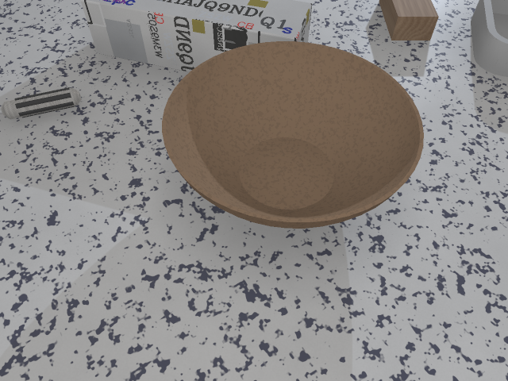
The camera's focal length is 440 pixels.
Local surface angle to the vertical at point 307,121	49°
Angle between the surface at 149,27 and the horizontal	90°
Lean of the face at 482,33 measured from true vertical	1°
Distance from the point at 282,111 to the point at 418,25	15.0 cm
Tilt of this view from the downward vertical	38°
